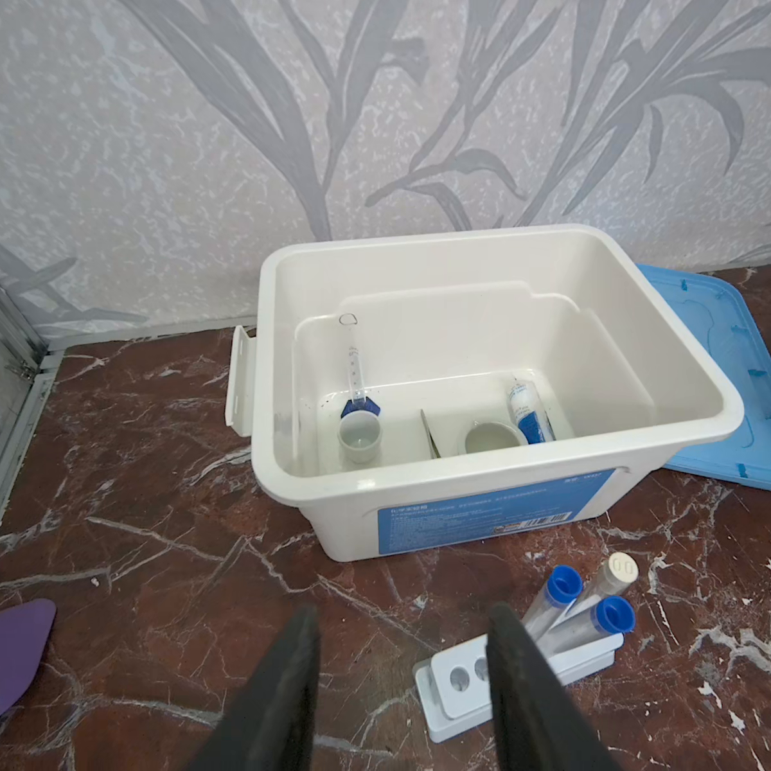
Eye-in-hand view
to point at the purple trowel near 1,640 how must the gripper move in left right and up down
Left by 0.310 metres, then down by 0.229 metres
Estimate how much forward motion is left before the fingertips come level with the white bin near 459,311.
Roughly 0.382 metres
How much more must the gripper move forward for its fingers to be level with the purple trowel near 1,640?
Roughly 0.158 metres
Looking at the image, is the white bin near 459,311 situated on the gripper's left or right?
Right
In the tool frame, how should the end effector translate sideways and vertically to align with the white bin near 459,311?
Right by 0.065 metres, then down by 0.055 metres
